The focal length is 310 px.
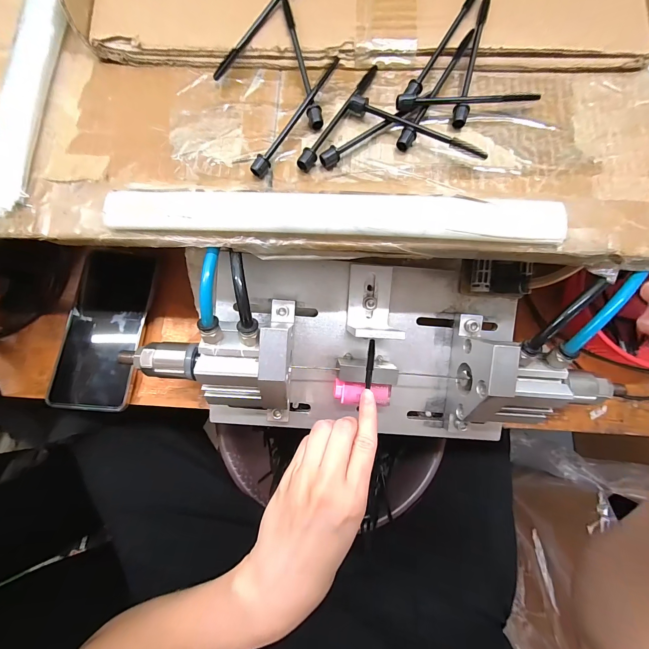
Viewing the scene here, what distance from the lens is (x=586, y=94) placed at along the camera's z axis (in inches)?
8.90

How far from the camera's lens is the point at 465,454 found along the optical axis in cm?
46.1

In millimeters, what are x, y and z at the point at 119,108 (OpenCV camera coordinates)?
(-152, -160, 229)

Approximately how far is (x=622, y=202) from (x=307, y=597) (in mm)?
329

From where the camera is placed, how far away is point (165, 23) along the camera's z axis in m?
0.229

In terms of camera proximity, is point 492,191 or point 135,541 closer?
point 492,191

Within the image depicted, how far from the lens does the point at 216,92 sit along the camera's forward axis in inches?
9.07

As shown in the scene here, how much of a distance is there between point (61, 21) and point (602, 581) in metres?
0.562

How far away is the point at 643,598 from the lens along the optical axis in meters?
0.180

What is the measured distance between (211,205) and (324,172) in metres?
0.081

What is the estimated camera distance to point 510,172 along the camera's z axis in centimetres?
21.2

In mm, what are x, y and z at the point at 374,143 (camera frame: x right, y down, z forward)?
(36, -130, 222)

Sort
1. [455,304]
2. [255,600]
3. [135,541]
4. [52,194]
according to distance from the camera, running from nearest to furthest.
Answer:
[255,600]
[52,194]
[455,304]
[135,541]

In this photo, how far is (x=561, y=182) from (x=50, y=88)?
373mm

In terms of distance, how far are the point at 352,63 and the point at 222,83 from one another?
99 mm

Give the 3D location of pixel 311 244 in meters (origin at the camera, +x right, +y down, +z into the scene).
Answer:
(-0.008, -0.052, 0.203)

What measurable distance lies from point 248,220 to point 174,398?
20.7cm

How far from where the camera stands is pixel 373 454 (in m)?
0.228

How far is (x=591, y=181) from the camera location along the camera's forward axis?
0.694 ft

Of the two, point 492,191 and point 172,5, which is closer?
point 492,191

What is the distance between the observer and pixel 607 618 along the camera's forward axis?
0.209 meters

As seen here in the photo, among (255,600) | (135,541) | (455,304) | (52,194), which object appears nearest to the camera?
(255,600)

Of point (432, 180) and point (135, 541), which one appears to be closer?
point (432, 180)
